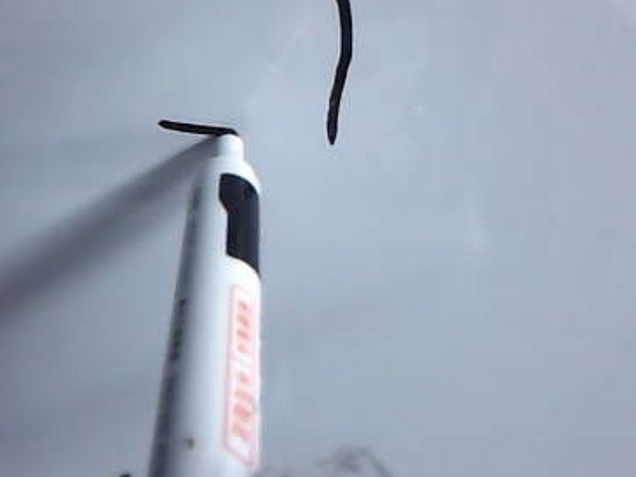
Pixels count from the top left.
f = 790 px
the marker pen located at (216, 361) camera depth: 113 mm
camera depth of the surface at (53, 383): 227 mm
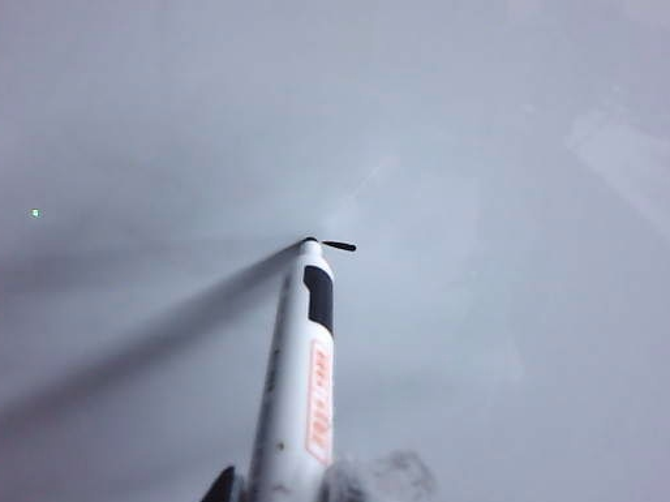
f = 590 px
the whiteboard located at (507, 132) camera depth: 175 mm
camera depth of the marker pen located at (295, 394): 112 mm
